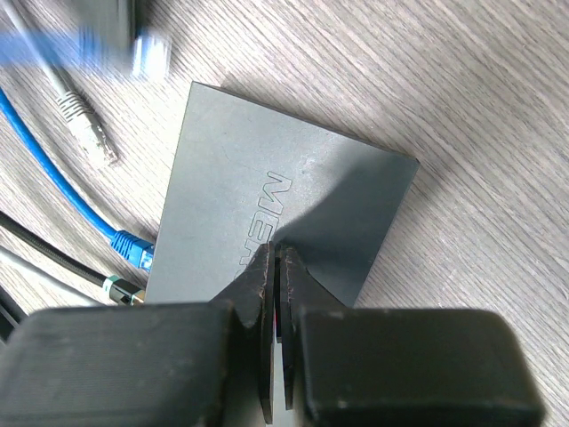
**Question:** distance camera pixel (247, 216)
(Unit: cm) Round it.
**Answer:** Approx. 15 centimeters.

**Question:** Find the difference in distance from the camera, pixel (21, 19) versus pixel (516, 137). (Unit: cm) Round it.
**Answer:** Approx. 5 centimeters.

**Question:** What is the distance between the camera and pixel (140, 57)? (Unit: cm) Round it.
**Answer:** Approx. 18 centimeters.

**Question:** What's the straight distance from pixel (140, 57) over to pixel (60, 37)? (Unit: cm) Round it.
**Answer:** Approx. 5 centimeters.

